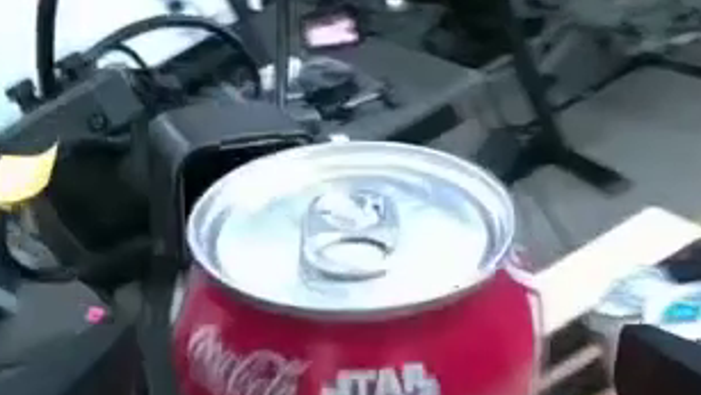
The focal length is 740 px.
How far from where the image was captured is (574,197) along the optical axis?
2.45 m

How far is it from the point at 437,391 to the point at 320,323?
19 millimetres

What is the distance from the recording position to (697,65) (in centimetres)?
285.4

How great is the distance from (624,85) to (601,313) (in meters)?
2.70

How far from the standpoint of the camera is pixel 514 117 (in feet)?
9.81

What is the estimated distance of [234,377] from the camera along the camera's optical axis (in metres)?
0.11

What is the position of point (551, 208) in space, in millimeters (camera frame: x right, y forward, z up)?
(660, 2459, -39)

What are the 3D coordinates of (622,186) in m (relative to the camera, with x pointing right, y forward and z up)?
(0.868, 2.394, 0.035)

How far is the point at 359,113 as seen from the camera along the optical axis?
1.01 metres

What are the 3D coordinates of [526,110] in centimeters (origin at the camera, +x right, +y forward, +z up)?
(69.4, 296.3, 34.1)

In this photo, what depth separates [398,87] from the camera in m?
1.03

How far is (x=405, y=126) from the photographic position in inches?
37.02

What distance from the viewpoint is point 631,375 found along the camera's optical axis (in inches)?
4.07

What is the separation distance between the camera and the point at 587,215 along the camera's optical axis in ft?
7.63

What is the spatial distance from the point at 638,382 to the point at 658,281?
0.43m
